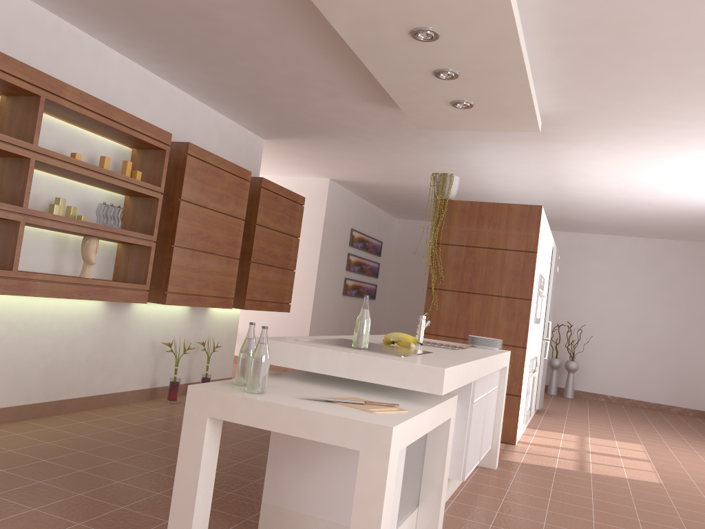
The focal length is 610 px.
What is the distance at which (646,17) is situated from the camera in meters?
2.87

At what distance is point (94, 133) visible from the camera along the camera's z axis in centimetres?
402

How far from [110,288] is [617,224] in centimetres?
687

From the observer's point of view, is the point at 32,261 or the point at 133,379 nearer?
the point at 32,261

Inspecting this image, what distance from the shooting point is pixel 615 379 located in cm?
908

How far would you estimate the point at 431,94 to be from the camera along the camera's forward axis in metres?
3.87

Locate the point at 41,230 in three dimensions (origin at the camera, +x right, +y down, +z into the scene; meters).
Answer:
(-1.89, -0.21, 3.71)

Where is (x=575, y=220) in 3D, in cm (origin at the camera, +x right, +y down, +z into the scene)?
(309, -61, 845)

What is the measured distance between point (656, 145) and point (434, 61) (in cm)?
237

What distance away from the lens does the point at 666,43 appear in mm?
3096

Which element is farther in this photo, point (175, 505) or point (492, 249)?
point (492, 249)

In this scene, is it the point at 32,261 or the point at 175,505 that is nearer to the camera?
the point at 175,505

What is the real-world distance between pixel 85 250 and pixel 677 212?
20.8ft

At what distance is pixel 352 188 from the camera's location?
820 cm

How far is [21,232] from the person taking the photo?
3237 mm

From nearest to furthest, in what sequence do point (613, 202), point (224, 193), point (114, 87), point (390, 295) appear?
point (114, 87), point (224, 193), point (613, 202), point (390, 295)

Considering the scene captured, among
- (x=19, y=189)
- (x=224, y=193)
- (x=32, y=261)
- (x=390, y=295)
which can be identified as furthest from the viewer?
(x=390, y=295)

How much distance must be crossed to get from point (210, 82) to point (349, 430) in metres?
3.49

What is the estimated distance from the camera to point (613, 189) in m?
6.37

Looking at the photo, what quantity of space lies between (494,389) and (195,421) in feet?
7.91

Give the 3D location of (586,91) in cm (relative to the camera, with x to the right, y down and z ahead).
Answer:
(148, -109, 385)

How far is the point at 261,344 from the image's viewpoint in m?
2.10

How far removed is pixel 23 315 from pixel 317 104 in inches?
102
